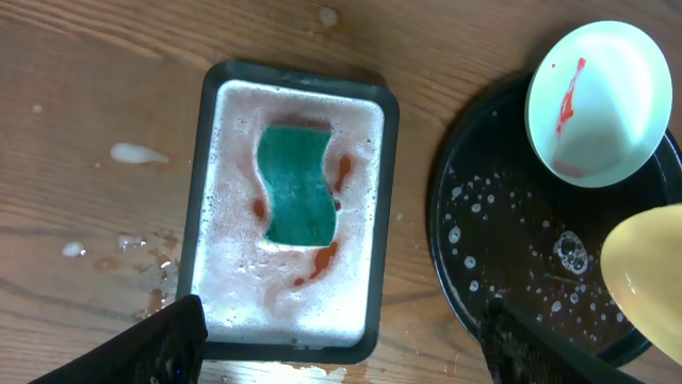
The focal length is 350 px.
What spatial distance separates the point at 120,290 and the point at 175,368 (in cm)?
30.5

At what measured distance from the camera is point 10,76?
0.318 m

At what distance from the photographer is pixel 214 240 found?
0.334 meters

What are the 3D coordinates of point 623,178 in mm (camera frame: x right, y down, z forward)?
(337, -16, 412)

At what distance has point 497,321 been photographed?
3.47 inches

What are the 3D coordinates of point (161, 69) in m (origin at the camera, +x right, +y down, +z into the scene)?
(-0.182, -0.122, 0.344)

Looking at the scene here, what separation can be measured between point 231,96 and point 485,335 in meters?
0.320

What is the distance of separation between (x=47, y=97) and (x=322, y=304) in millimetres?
329

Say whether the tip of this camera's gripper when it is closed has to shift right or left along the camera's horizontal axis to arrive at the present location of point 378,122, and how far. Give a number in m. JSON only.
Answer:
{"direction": "right", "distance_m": 0.038}

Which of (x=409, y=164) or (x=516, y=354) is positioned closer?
(x=516, y=354)

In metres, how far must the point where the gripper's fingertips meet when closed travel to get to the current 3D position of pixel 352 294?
0.269

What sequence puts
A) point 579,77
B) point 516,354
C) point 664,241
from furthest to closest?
1. point 579,77
2. point 664,241
3. point 516,354

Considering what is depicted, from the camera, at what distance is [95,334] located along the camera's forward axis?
0.322 meters

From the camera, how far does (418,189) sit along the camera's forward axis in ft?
1.278

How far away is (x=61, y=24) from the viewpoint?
1.076 feet

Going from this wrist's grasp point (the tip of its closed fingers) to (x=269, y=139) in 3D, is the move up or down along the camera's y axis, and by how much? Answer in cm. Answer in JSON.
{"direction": "up", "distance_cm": 8.7}

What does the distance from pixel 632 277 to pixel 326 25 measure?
39.3 centimetres

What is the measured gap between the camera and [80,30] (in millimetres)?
331

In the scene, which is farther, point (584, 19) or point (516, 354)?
point (584, 19)

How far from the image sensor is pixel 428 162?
393 mm

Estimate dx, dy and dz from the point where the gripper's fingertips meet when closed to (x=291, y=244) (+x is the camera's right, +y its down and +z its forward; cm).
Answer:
(-5.1, 1.8, 24.8)

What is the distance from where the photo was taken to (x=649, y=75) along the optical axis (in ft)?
1.350

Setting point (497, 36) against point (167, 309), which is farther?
point (497, 36)

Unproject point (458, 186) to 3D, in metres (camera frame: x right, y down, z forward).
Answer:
(0.129, -0.007, 0.390)

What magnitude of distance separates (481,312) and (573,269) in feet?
0.433

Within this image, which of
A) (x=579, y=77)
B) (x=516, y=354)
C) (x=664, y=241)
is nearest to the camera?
(x=516, y=354)

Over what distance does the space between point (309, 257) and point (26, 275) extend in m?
0.259
